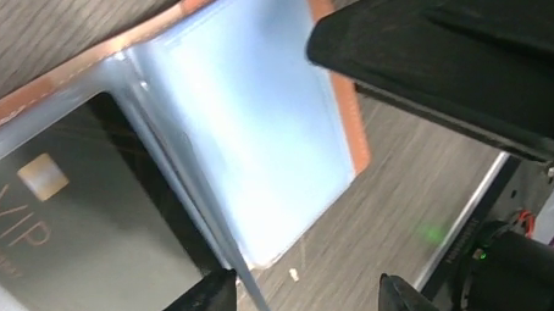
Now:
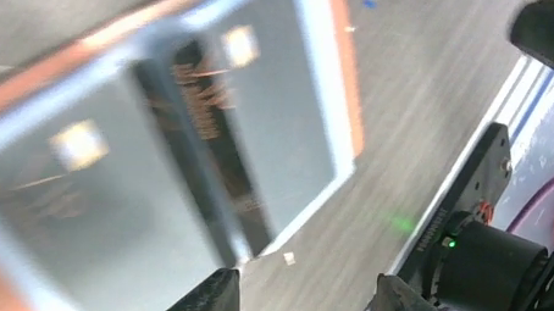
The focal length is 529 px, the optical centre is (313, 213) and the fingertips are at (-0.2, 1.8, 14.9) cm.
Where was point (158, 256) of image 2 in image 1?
[135, 277]
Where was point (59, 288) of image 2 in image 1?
[32, 310]
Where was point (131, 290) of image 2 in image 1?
[109, 310]
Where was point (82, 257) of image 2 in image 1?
[54, 281]
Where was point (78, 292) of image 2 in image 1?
out of view
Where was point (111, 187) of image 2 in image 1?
[78, 213]
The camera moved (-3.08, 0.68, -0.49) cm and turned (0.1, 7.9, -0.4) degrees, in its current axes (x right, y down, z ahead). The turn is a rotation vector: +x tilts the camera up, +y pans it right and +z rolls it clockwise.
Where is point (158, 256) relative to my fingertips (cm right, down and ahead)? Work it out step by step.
Same point in image 1: (135, 277)
Lens distortion: small
With the camera's turn undone = (135, 277) rotated by (-0.1, -7.9, 0.4) degrees = (49, 280)
Parallax in x = 49 - 158 = -109 px
Pixels from centre = 49 - 313 = -264 px
Depth = (focal length * move right - pixels from centre * move ahead) / parallax = (529 * (-3.08) - (-264) * (-0.49)) / (-109) = (-1629.32 - 129.36) / (-109) = -1758.68 / (-109) = 16.1 cm
Right of the camera = (x - centre x) * depth / focal length = (158 - 313) * 16.1 / 529 = -4.7 cm
Down from the camera = (y - centre y) * depth / focal length = (256 - 213) * 16.1 / 529 = 1.3 cm
From the fingertips = (right, down, depth) - fingertips = (-4.7, 1.3, 16.1) - (-0.2, 1.8, 14.9) = (-4.5, -0.5, 1.2) cm
Would closing now pinch that exact spot? maybe
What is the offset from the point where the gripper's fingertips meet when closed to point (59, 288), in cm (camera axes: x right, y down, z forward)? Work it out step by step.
Same point in image 1: (32, 310)
Lens distortion: small
With the camera's turn undone = (32, 310) rotated by (-0.1, -7.9, 0.4) degrees = (-70, 317)
Parallax in x = -70 - 59 = -129 px
Pixels from centre = -70 - 313 = -383 px
Depth = (focal length * move right - pixels from centre * move ahead) / parallax = (529 * (-3.08) - (-383) * (-0.49)) / (-129) = (-1629.32 - 187.67) / (-129) = -1816.99 / (-129) = 14.1 cm
Right of the camera = (x - centre x) * depth / focal length = (59 - 313) * 14.1 / 529 = -6.8 cm
Down from the camera = (y - centre y) * depth / focal length = (288 - 213) * 14.1 / 529 = 2.0 cm
From the fingertips = (right, down, depth) - fingertips = (-6.8, 2.0, 14.1) - (-0.2, 1.8, 14.9) = (-6.6, 0.2, -0.8) cm
Would closing now pinch that exact spot? no
